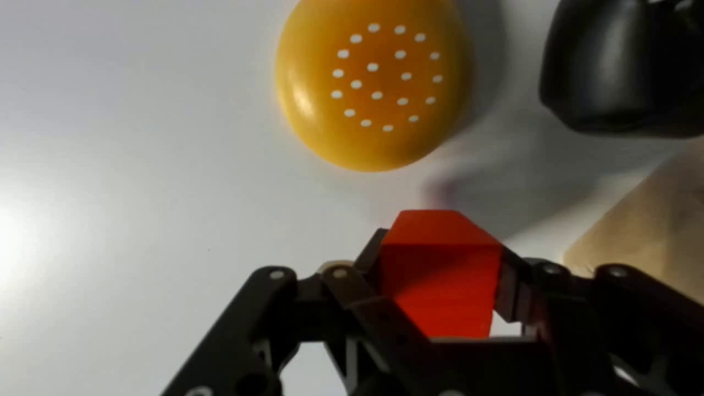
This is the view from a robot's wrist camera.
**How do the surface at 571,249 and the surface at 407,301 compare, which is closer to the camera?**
I'd say the surface at 407,301.

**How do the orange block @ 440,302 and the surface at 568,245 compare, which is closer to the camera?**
I'd say the orange block @ 440,302.

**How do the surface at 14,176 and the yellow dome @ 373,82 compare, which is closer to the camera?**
I'd say the yellow dome @ 373,82.

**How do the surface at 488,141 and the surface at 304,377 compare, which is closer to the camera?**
I'd say the surface at 488,141.

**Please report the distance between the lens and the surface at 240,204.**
175 millimetres.

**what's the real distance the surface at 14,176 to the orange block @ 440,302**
They're about 177 millimetres apart.

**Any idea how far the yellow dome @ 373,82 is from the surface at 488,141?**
Close to 62 millimetres.

